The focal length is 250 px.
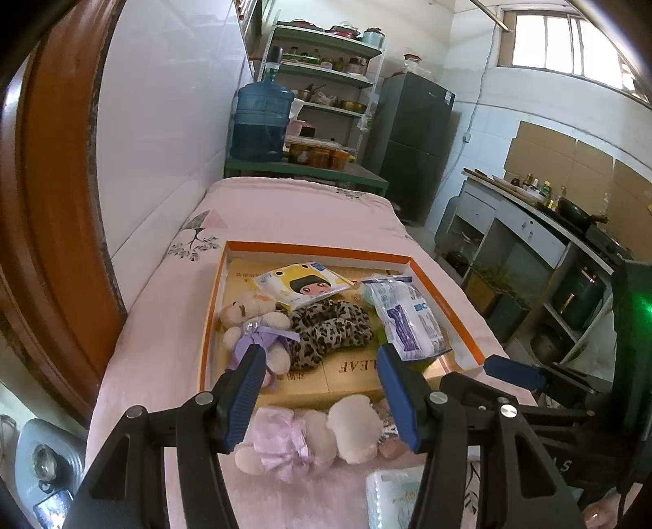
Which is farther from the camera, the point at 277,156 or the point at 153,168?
the point at 277,156

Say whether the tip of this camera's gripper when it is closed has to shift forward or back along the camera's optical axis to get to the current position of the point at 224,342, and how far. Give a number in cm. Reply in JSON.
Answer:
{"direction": "forward", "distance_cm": 7.2}

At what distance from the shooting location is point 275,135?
3.306 ft

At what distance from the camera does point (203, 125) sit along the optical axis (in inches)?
18.63

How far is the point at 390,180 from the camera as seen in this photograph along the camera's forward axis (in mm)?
2099

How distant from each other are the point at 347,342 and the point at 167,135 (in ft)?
1.307

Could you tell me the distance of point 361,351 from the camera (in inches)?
10.24

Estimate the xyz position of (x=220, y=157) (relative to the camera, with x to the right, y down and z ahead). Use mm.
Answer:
(-395, -485, 811)

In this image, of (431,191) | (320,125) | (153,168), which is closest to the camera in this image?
(153,168)

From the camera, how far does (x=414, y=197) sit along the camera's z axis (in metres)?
2.271

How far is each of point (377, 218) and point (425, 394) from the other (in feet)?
1.974

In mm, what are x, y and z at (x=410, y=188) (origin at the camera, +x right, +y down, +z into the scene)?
(849, -929, 2197)

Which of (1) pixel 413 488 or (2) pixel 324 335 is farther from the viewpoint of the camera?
(2) pixel 324 335

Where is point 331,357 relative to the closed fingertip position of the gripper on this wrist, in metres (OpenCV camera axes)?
(0.009, 0.040, 0.116)

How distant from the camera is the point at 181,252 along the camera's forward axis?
33.7 centimetres

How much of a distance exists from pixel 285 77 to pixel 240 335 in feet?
7.863

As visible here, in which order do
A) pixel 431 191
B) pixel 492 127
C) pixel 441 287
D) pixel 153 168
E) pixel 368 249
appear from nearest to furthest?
pixel 153 168 → pixel 441 287 → pixel 368 249 → pixel 492 127 → pixel 431 191

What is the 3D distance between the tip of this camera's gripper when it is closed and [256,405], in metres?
0.085

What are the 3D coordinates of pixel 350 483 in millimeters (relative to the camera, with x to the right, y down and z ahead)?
(21, 153, 146)

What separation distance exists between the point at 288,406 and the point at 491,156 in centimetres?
232.6

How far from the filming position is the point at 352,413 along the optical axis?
15.6cm

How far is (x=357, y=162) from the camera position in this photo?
222.7cm

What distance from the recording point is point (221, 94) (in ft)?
1.839

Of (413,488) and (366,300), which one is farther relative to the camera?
(366,300)

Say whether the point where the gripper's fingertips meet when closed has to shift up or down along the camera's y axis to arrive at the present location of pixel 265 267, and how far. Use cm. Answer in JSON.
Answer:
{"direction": "up", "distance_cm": 5.9}

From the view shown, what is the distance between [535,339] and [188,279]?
4.941 feet

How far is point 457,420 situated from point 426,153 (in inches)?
98.60
